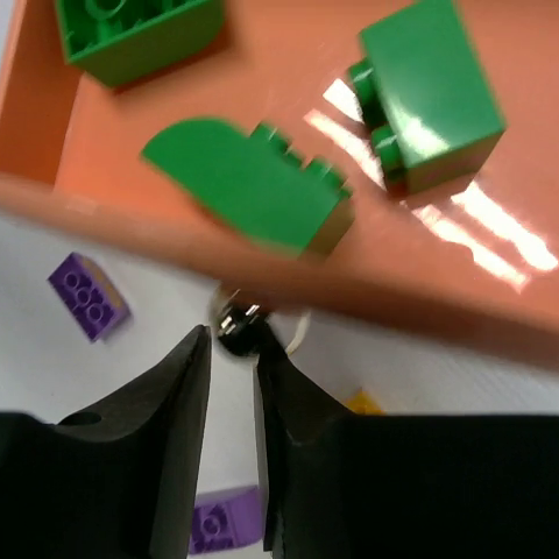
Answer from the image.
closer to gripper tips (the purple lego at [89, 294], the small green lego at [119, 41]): small green lego
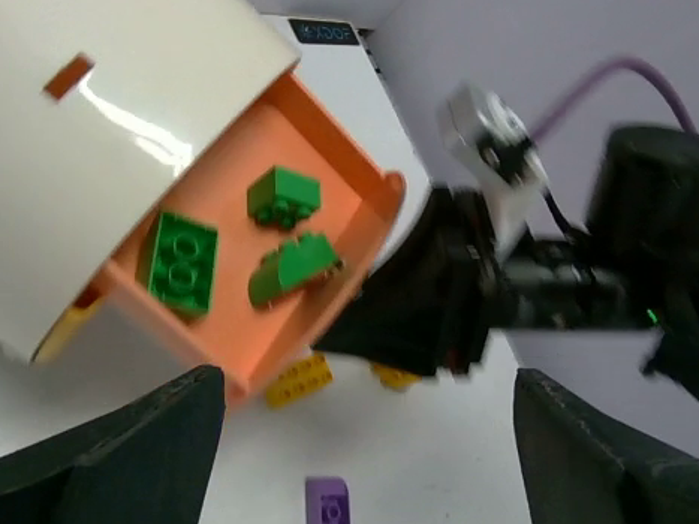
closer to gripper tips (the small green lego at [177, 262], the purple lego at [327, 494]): small green lego
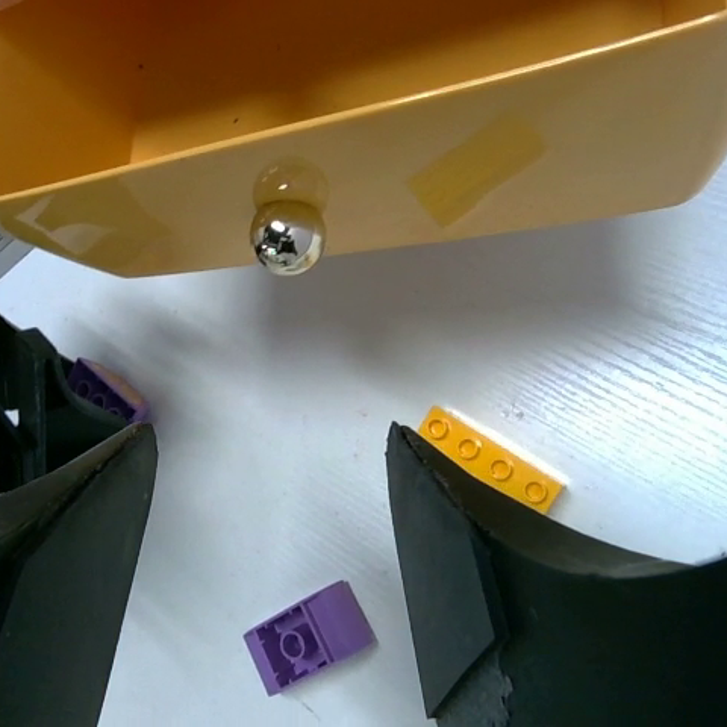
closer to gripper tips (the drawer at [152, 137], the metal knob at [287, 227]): metal knob
